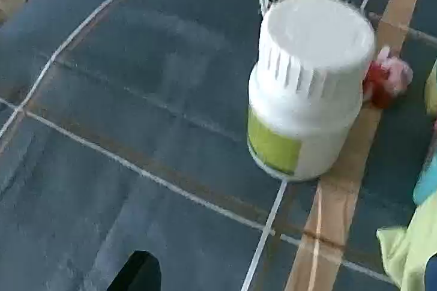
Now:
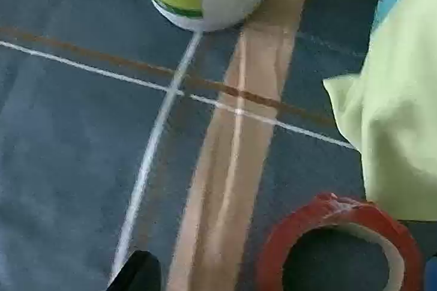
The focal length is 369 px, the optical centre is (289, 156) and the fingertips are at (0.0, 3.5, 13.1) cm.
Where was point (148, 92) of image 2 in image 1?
[248, 230]
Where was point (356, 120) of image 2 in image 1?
[399, 266]
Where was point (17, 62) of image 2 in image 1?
[129, 179]
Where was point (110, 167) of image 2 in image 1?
[217, 284]
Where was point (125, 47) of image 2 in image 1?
[226, 185]
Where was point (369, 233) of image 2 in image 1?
out of view
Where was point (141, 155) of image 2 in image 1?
[243, 279]
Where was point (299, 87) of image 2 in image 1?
[359, 234]
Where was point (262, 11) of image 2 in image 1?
[335, 168]
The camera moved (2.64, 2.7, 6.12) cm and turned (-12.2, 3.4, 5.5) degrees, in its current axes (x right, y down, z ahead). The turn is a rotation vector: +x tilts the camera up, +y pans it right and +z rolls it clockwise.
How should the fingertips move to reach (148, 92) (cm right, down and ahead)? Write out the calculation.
Match in image 1: (248, 230)
Lens distortion: too large to triangulate
Estimated depth ≈ 14.9 cm
Right of the camera ≈ -6.1 cm
Down from the camera ≈ -2.8 cm
Offset = (right, down, depth) − fingertips = (-6.1, -2.8, 14.9) − (0.0, 3.5, 13.1) = (-6.1, -6.3, 1.8) cm
Between the fingers? no
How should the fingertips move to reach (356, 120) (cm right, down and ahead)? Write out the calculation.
Match in image 1: (399, 266)
Lens distortion: too large to triangulate
Estimated depth ≈ 14.4 cm
Right of the camera = (x − centre x) × depth / focal length = (356 − 289) × 14.4 / 369 = 2.6 cm
Down from the camera = (y − centre y) × depth / focal length = (120 − 156) × 14.4 / 369 = -1.4 cm
Offset = (right, down, depth) − fingertips = (2.6, -1.4, 14.4) − (0.0, 3.5, 13.1) = (2.6, -4.9, 1.3) cm
Between the fingers? no
